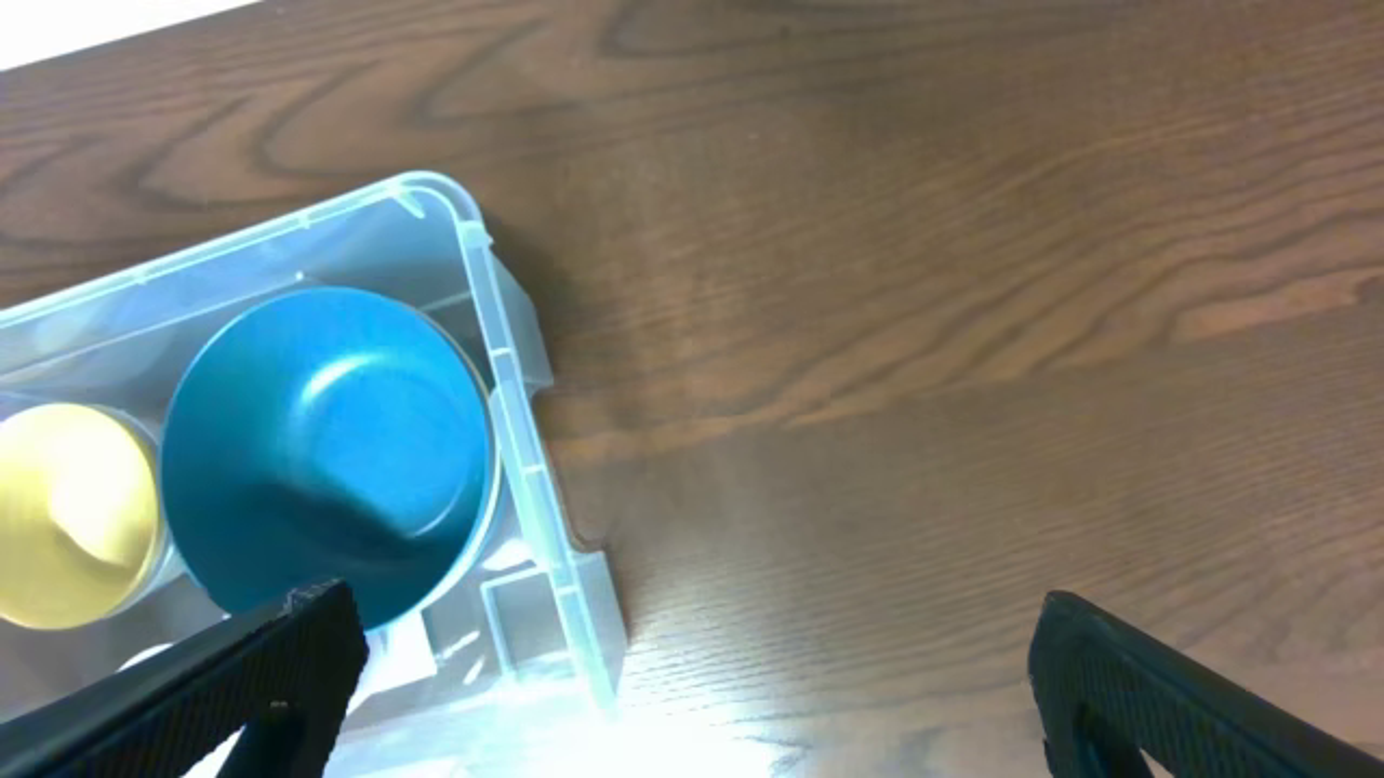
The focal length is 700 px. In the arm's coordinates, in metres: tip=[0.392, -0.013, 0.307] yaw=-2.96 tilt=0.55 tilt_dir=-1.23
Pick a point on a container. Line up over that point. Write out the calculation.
Container: pixel (515, 647)
Going straight down, the gripper lands at: (740, 508)
Offset right in the image ≈ -0.131 m
Offset up in the image ≈ -0.084 m
Image right, in the arm's axes = (cos(yaw), sin(yaw)) = (cos(-2.96), sin(-2.96)) = (-0.984, -0.181)
Image up, in the arm's axes = (-sin(yaw), cos(yaw)) = (0.181, -0.984)
Move = offset right × image right + offset up × image up = -0.131 × (-0.984, -0.181) + (-0.084) × (0.181, -0.984) = (0.114, 0.106) m
Target = tip + move = (0.392, -0.013) + (0.114, 0.106) = (0.506, 0.093) m
Length of the move = √(0.114² + 0.106²) = 0.156 m
Lined up before moving (within 0.02 m)? 0.156 ≥ 0.02, so no
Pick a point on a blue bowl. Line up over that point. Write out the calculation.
Blue bowl: pixel (329, 463)
Going straight down, the gripper lands at: (740, 508)
Offset right in the image ≈ -0.231 m
Offset up in the image ≈ 0.023 m
Image right, in the arm's axes = (cos(yaw), sin(yaw)) = (cos(-2.96), sin(-2.96)) = (-0.984, -0.181)
Image up, in the arm's axes = (-sin(yaw), cos(yaw)) = (0.181, -0.984)
Move = offset right × image right + offset up × image up = -0.231 × (-0.984, -0.181) + 0.023 × (0.181, -0.984) = (0.231, 0.019) m
Target = tip + move = (0.392, -0.013) + (0.231, 0.019) = (0.623, 0.006) m
Length of the move = √(0.231² + 0.019²) = 0.232 m
Lined up before moving (within 0.02 m)? 0.232 ≥ 0.02, so no
